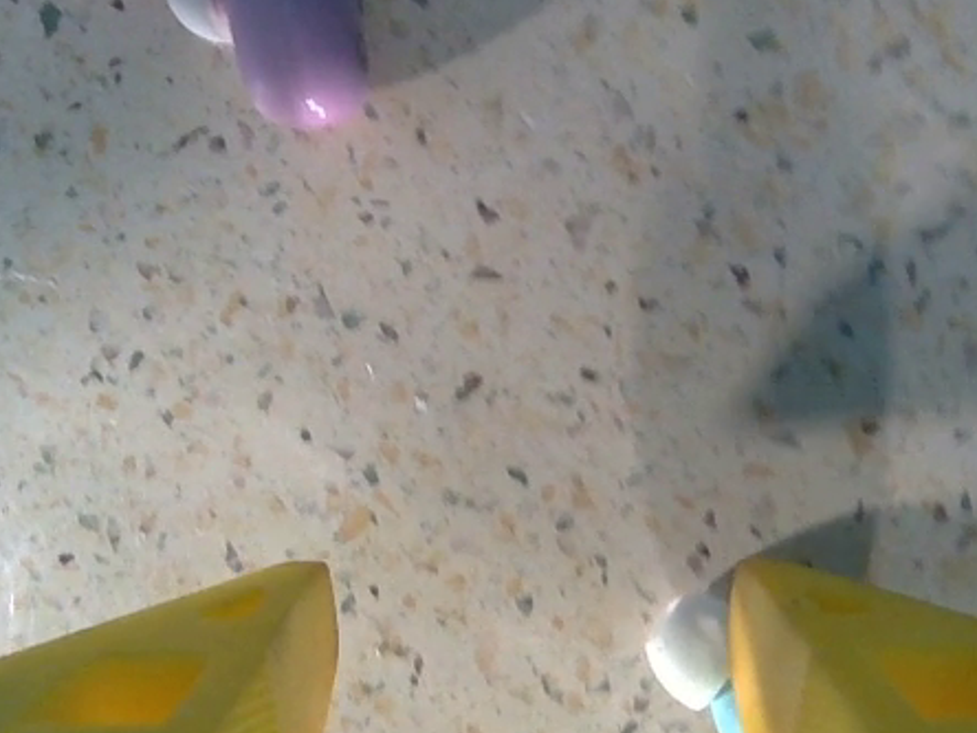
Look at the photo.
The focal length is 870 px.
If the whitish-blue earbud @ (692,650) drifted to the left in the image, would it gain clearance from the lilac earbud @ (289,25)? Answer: No.
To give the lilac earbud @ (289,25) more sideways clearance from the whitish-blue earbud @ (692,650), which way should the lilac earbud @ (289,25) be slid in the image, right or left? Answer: Left.
